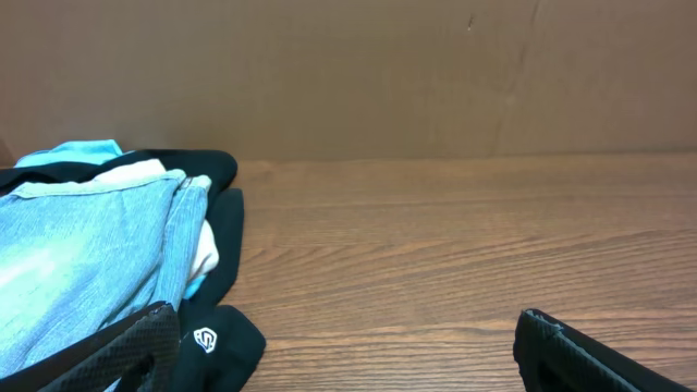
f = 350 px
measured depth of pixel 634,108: 64.6 cm
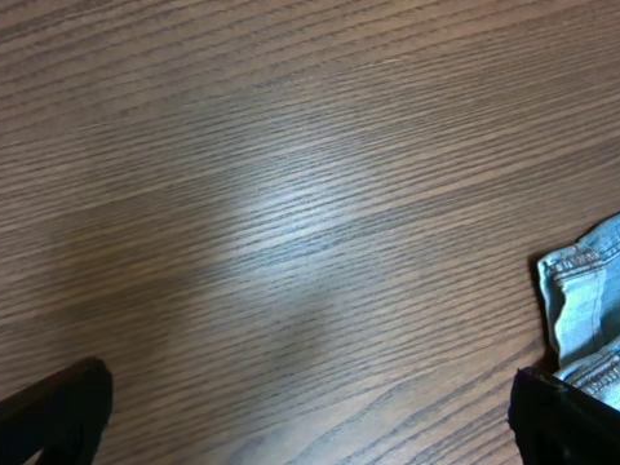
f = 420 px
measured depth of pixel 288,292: 22.0 cm
